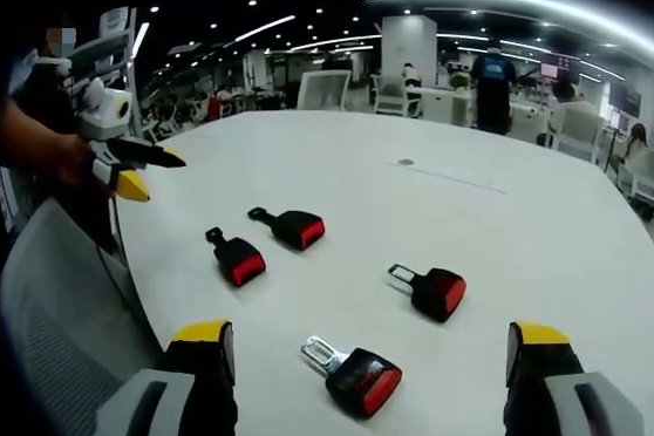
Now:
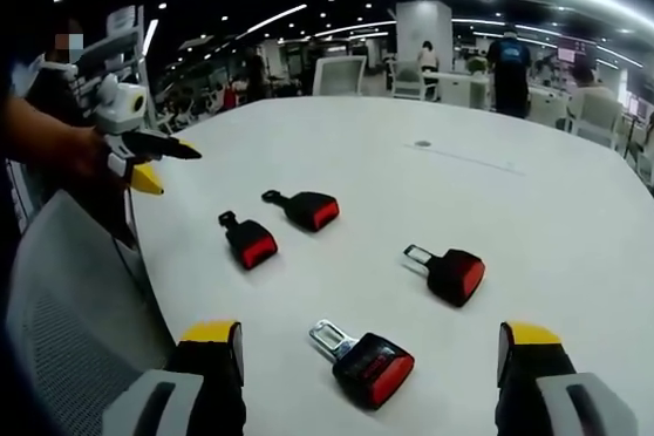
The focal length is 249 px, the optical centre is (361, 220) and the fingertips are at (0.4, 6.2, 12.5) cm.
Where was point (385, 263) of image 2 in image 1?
[370, 281]
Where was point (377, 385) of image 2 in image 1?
[368, 396]
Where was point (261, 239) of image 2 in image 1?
[250, 258]
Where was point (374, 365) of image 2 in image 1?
[365, 378]
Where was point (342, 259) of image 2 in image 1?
[329, 278]
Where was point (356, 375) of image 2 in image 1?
[348, 388]
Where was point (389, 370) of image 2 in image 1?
[379, 383]
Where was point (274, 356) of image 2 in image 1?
[267, 372]
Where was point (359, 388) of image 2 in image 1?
[351, 400]
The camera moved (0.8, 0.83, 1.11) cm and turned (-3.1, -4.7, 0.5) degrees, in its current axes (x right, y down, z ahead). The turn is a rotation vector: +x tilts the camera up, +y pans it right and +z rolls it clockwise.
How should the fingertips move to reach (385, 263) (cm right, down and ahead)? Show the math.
Same point in image 1: (370, 281)
Lens distortion: small
Without the rotation = (370, 281) rotated by (3.1, 4.7, -0.5) degrees = (391, 267)
Parallax in x = 391 - 385 = 6 px, too small to triangulate
Depth by eye ≈ 29.1 cm
Right of the camera = (x - centre x) * depth / focal length = (385 - 361) * 29.1 / 249 = 2.8 cm
Down from the camera = (y - centre y) * depth / focal length = (263 - 220) * 29.1 / 249 = 5.0 cm
From the fingertips = (right, down, depth) - fingertips = (2.8, 5.0, 29.1) - (0.4, 6.2, 12.5) = (2.4, -1.2, 16.6) cm
Is that point where the fingertips would close? no
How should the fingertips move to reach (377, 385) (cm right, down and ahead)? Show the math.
Same point in image 1: (368, 396)
Lens distortion: too large to triangulate
Depth by eye ≈ 14.9 cm
Right of the camera ≈ 1.2 cm
Down from the camera ≈ 11.8 cm
From the fingertips = (right, down, depth) - fingertips = (1.2, 11.8, 14.9) - (0.4, 6.2, 12.5) = (0.8, 5.6, 2.4) cm
Is that point where the fingertips would close? no
